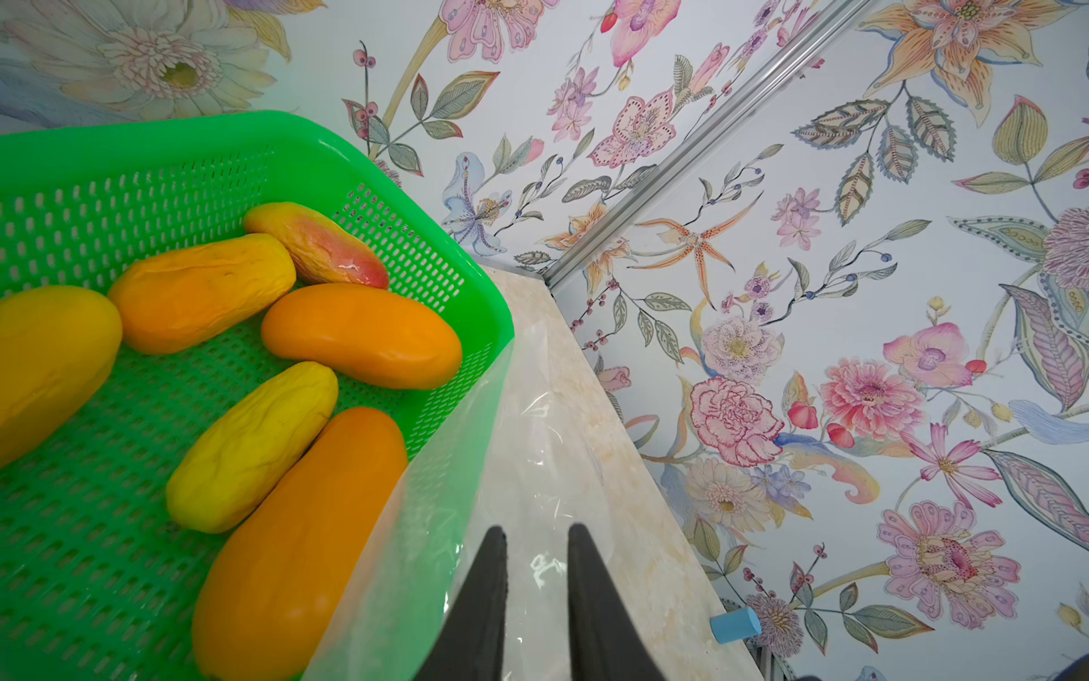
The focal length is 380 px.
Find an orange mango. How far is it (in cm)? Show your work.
Position in the image: (330, 256)
Opposite edges: (299, 276), (335, 223)
Apparent size = √((335 - 299)² + (276 - 223)²) = 64 px
Actual size ≈ 5.3 cm
Distance from the camera = focal length × actual size / apparent size = 380 × 5.3 / 64 = 31.5 cm
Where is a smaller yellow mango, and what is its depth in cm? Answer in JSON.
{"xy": [258, 438], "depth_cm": 20.7}
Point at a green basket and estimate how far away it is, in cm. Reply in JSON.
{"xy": [115, 194], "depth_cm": 20.1}
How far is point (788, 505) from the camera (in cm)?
63.0
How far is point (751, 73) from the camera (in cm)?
64.6
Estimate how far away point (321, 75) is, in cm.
34.4
